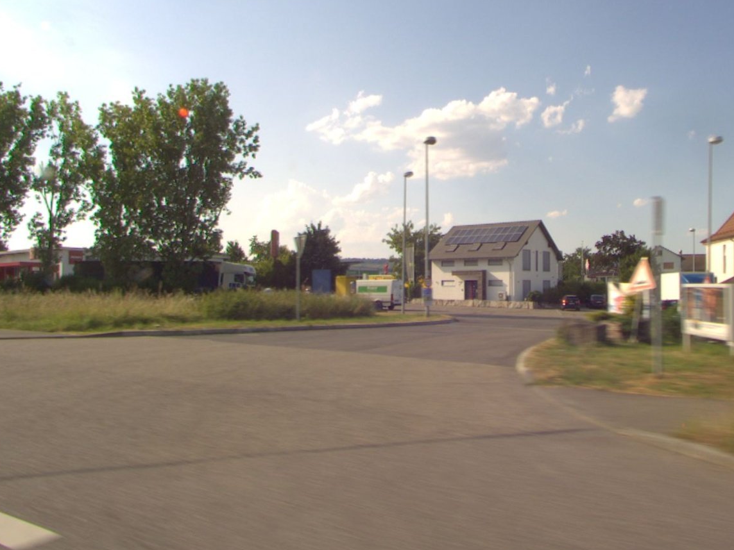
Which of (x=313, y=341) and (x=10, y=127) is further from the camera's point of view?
(x=10, y=127)

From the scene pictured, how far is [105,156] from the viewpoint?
5317cm

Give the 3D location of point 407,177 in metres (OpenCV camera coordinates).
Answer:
(2.52, -5.79, 38.66)

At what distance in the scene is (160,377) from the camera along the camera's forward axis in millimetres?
10087

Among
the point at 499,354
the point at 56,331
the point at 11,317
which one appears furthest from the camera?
the point at 11,317

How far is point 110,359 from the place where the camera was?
12.3m

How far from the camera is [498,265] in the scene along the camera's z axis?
68879mm

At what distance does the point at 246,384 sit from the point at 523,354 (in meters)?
5.93

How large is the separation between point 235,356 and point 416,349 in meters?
4.08

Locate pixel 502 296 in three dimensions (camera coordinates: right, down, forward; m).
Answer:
(14.95, 2.27, 67.85)

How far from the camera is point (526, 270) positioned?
69.8m

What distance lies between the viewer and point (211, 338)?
1672 cm

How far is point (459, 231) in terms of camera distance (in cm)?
7696

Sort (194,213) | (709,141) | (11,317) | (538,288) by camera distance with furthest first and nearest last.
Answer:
(538,288) → (194,213) → (709,141) → (11,317)

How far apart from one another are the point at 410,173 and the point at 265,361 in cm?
2777

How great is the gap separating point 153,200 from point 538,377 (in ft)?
146

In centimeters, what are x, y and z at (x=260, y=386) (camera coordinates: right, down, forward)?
(-148, 152, 916)

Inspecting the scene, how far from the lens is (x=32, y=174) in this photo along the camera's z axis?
5431 cm

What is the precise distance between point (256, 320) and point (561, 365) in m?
14.8

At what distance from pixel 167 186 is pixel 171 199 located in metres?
1.57

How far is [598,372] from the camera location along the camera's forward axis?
376 inches

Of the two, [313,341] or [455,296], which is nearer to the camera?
[313,341]

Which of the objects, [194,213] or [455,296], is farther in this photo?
[455,296]
